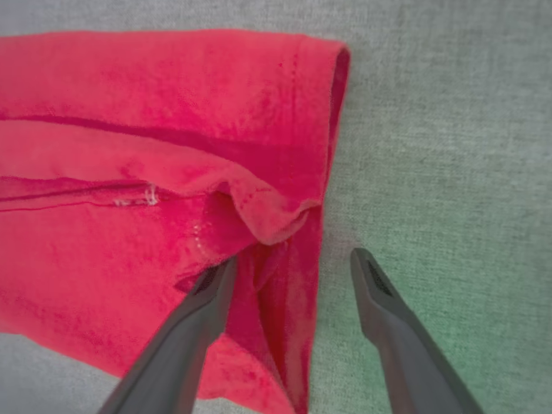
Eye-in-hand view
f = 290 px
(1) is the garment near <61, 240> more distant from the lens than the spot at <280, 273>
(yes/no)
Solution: yes
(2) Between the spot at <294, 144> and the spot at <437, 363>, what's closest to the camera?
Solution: the spot at <437, 363>
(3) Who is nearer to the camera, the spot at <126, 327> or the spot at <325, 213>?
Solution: the spot at <325, 213>
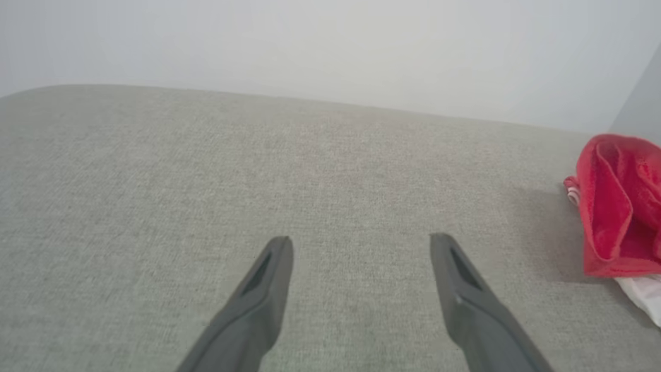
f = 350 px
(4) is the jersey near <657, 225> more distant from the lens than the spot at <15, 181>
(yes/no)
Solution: no
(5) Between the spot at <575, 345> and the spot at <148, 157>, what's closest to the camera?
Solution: the spot at <575, 345>
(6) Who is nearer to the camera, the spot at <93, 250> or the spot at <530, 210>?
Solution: the spot at <93, 250>
